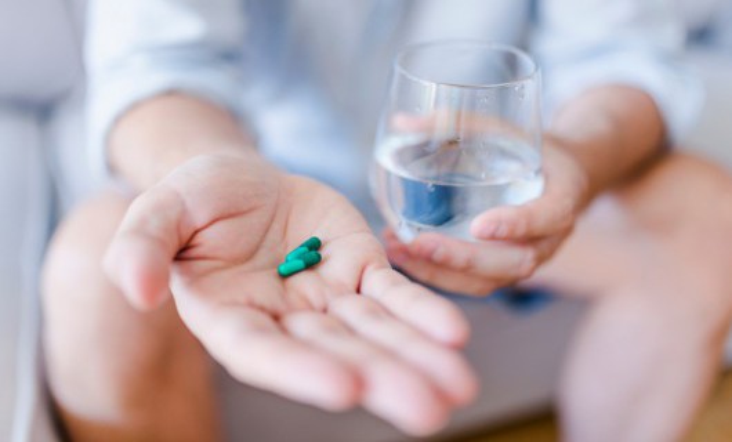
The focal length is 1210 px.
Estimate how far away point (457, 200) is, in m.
0.57
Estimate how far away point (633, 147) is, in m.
0.73
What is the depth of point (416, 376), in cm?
43.4
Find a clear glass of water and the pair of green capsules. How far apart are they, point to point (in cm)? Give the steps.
Clear glass of water: pixel (457, 137), depth ≈ 58.4 cm
Pair of green capsules: pixel (301, 257), depth ≈ 51.3 cm
Difference in the image plane ≈ 9.1 cm
Depth difference = 58.4 - 51.3 = 7.1 cm
Total distance = sqrt(difference in the image plane^2 + depth difference^2) = sqrt(9.1^2 + 7.1^2) = 11.5 cm
